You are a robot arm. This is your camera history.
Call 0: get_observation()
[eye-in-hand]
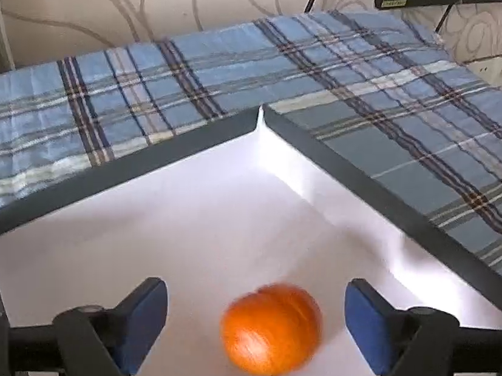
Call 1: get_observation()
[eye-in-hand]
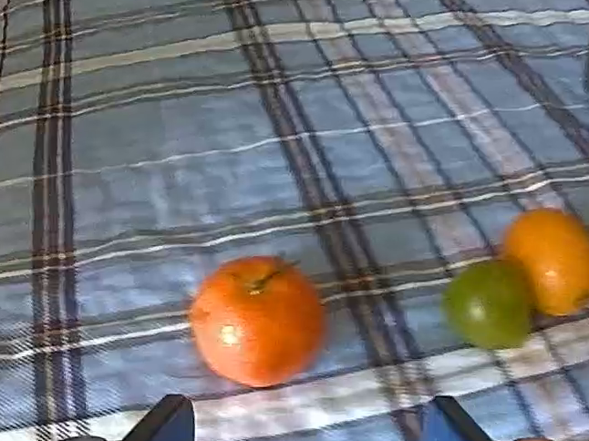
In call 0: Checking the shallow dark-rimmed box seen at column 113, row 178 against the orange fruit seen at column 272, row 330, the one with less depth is the orange fruit.
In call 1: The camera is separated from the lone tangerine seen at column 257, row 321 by 19.1 cm.
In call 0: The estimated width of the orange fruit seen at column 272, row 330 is 4.0 cm.
